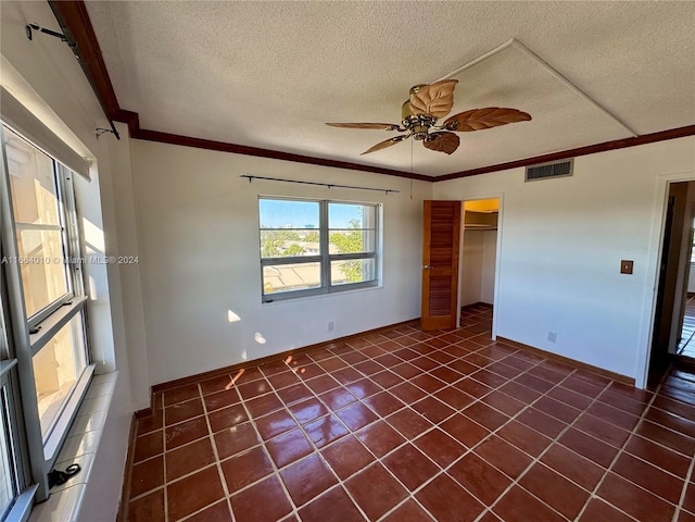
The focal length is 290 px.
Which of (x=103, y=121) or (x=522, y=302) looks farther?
(x=522, y=302)

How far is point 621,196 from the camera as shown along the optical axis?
2.75 metres

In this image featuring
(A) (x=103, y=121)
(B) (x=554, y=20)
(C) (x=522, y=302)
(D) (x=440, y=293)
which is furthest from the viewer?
(D) (x=440, y=293)

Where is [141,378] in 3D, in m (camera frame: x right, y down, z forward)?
(-1.64, 0.94, 2.30)

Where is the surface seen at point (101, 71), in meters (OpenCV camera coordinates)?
(-1.28, -0.99, 1.50)

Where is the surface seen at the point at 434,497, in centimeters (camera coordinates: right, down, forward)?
(48, 130, 158)

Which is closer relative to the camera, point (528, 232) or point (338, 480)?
point (338, 480)

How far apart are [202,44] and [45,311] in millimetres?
1362

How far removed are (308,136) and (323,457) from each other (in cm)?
251

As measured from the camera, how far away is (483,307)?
5434 millimetres

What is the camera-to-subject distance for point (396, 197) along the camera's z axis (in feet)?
13.5

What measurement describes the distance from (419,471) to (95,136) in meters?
2.78

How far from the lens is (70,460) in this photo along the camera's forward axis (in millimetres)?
1090

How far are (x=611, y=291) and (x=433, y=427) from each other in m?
2.31

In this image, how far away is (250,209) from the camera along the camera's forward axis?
2967 millimetres

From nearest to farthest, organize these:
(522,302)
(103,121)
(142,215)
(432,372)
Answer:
(103,121) → (142,215) → (432,372) → (522,302)

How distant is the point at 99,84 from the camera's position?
1.58 meters

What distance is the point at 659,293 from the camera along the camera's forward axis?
3.08m

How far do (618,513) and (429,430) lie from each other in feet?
3.34

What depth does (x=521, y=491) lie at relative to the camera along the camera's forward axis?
162 cm

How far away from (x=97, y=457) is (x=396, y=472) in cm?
152

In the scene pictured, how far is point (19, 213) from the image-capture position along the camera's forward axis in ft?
3.34

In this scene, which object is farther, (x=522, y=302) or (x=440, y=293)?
(x=440, y=293)
